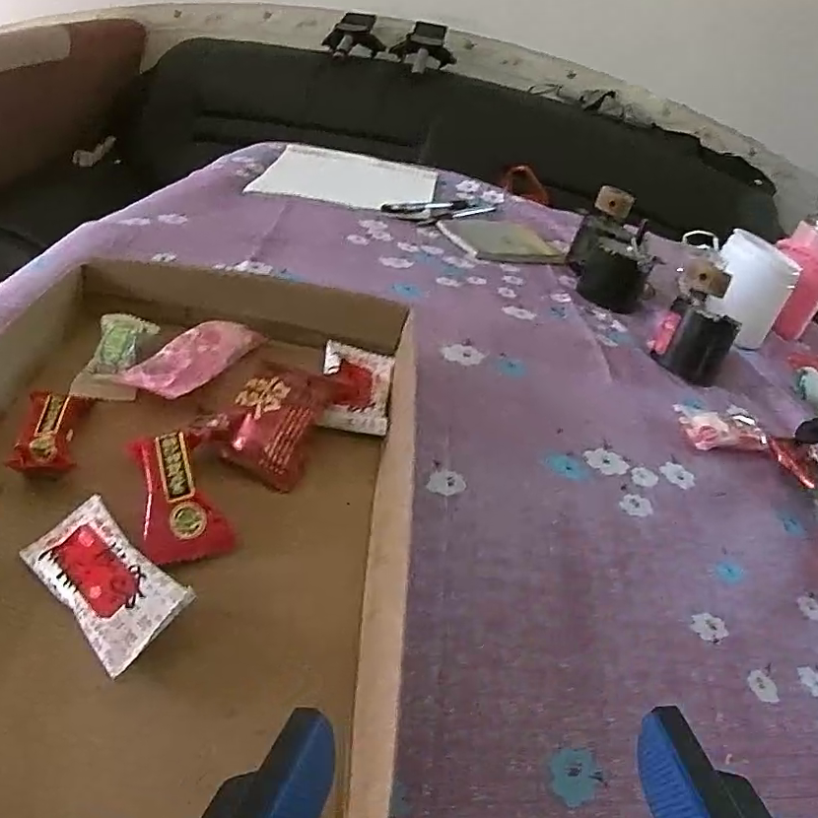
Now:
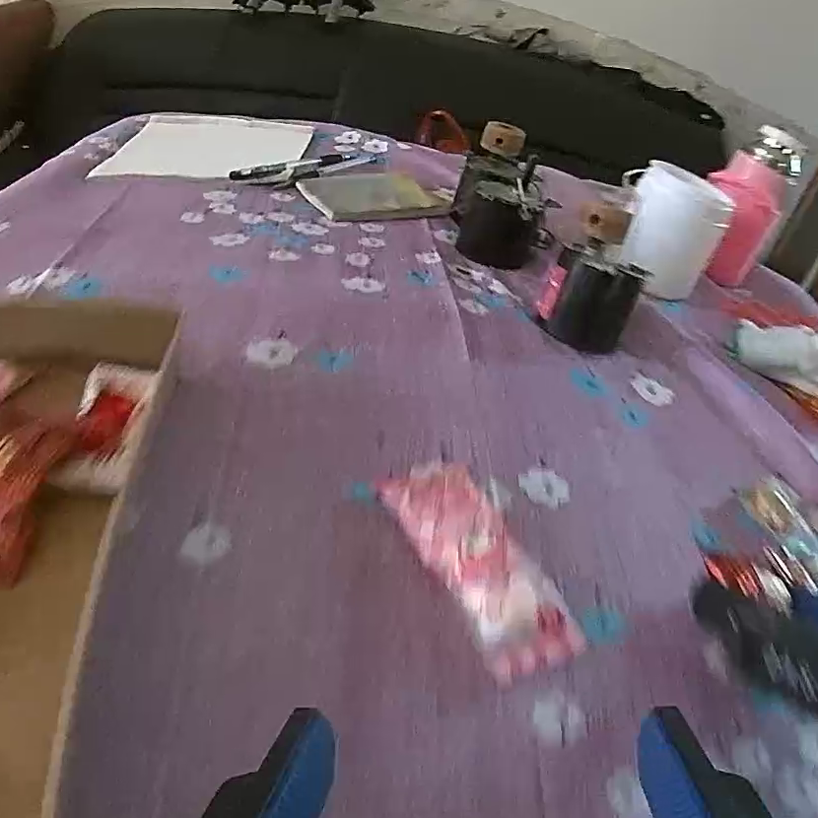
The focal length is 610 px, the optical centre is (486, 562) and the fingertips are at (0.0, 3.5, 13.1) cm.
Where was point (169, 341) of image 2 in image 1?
[401, 329]
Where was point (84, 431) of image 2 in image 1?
[340, 384]
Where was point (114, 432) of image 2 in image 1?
[364, 390]
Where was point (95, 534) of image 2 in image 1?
[369, 461]
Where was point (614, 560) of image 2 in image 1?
[732, 531]
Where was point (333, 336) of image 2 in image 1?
[507, 349]
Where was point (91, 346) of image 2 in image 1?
[319, 325]
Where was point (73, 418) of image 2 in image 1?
[323, 374]
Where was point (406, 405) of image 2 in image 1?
[573, 407]
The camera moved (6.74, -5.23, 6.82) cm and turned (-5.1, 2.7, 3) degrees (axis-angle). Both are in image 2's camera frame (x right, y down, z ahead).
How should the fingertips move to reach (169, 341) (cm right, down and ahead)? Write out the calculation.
In image 1: (401, 329)
Lens distortion: too large to triangulate
Depth by eye: about 22.7 cm
Right of the camera: about -13.9 cm
Down from the camera: about -9.7 cm
From the fingertips = (right, down, depth) - fingertips = (-13.9, -9.7, 22.7) - (0.0, 3.5, 13.1) = (-13.9, -13.2, 9.6) cm
Would the fingertips close on that exact spot? no
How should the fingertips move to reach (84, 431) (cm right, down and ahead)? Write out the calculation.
In image 1: (340, 384)
Lens distortion: too large to triangulate
Depth by eye: about 19.1 cm
Right of the camera: about -15.3 cm
Down from the camera: about -5.0 cm
From the fingertips = (right, down, depth) - fingertips = (-15.3, -5.0, 19.1) - (0.0, 3.5, 13.1) = (-15.3, -8.5, 6.0) cm
Would the fingertips close on that exact spot? no
